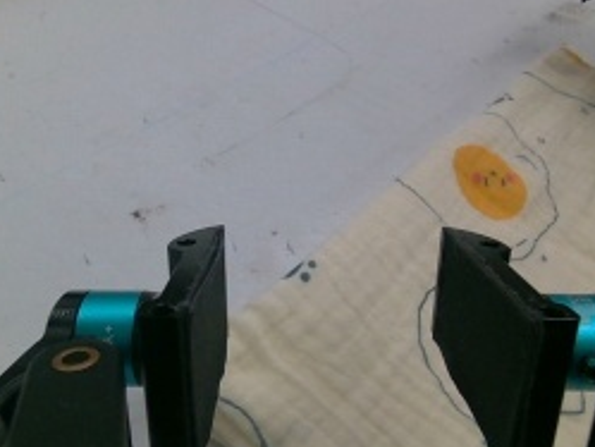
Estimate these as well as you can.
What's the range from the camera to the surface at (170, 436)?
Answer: About 7.5 cm
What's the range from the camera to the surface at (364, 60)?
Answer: About 29.9 cm
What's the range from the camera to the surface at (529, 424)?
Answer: About 7.5 cm
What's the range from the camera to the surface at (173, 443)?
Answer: About 7.5 cm
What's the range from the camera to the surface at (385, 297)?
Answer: About 18.6 cm
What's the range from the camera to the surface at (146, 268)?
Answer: About 18.1 cm
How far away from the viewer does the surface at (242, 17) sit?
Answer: About 31.4 cm
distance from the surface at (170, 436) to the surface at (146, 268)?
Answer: About 11.3 cm
